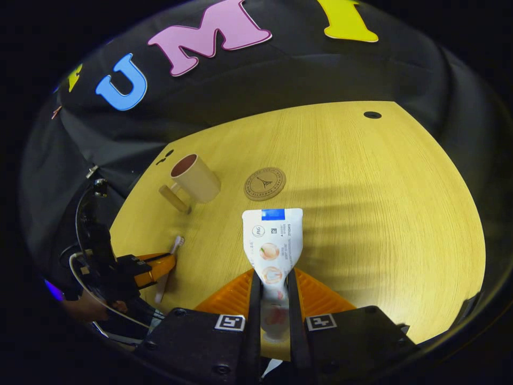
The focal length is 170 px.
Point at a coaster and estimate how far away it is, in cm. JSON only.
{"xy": [265, 183], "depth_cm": 35.8}
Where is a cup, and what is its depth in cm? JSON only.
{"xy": [194, 178], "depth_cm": 33.1}
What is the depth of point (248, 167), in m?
0.42
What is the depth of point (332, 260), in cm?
21.8
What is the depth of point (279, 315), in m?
0.10
